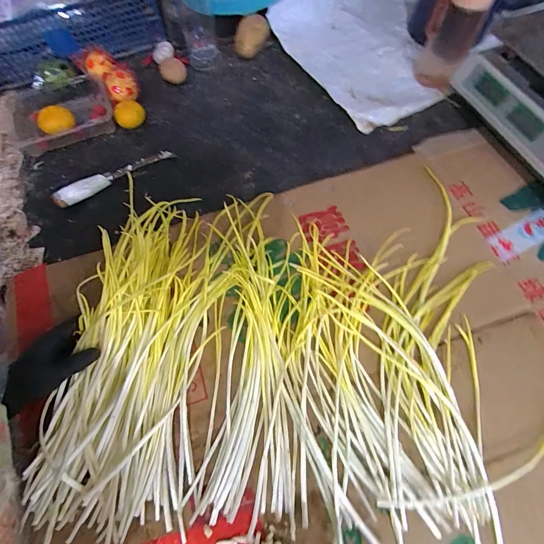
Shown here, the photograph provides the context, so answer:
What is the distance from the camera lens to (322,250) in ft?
1.41

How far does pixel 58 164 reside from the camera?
0.54 m

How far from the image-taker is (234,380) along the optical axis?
0.37 m

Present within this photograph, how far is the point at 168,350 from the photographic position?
386 millimetres

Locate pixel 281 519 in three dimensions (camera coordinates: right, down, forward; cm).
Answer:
(1.0, 26.0, 31.7)

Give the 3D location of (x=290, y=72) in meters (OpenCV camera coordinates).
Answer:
(0.039, -0.408, 0.616)

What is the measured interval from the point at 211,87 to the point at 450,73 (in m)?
0.46

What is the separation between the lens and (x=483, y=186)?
1.545 ft

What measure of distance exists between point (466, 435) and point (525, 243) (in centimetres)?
28.8

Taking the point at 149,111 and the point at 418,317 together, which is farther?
the point at 149,111

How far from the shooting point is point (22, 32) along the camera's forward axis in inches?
21.78

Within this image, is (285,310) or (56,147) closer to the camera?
(285,310)

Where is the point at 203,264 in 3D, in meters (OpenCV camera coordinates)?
(-0.099, -0.011, 0.434)

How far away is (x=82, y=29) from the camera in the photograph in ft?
1.95

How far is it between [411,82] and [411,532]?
692 mm

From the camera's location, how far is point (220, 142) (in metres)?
0.56

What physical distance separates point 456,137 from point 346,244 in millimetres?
289

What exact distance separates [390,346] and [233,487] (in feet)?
0.78

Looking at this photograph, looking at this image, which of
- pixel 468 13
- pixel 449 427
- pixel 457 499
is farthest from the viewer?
pixel 468 13

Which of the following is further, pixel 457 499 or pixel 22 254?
pixel 22 254

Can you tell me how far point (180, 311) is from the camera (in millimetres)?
398

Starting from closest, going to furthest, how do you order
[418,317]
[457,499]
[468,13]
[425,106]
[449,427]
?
[457,499] < [449,427] < [418,317] < [468,13] < [425,106]

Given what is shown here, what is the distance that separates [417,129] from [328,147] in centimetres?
16.1
